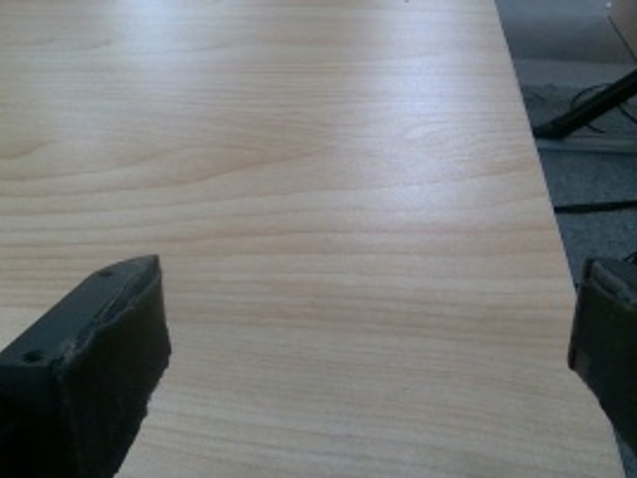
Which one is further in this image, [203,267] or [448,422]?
[203,267]

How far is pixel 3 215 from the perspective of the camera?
187 mm

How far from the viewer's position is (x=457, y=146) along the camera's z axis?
211 mm

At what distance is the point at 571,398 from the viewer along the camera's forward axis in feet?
0.430

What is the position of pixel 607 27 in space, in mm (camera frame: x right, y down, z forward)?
(1017, -745, 1813)

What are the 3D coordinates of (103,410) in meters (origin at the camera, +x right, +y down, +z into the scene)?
(-0.030, 0.024, 0.072)

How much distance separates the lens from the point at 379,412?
5.12 inches

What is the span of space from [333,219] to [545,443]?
9.5cm

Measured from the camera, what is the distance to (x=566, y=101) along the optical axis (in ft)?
5.021

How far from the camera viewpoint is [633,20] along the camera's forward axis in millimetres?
1658

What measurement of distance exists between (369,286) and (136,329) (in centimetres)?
8.9

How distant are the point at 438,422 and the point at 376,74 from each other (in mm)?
179

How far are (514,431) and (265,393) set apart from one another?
0.209 ft

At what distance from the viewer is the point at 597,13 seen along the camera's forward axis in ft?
6.231

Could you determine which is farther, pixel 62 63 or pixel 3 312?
pixel 62 63

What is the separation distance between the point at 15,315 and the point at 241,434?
8.1 centimetres

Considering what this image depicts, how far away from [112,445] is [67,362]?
18mm

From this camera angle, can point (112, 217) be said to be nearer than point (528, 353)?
No

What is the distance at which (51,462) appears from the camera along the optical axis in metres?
0.065

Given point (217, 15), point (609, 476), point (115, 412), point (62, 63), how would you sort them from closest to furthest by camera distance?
point (115, 412)
point (609, 476)
point (62, 63)
point (217, 15)

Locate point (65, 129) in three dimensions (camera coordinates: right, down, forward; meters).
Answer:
(-0.110, -0.047, 0.227)

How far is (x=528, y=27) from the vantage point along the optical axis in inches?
71.86

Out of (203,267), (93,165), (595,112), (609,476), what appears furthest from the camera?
(595,112)
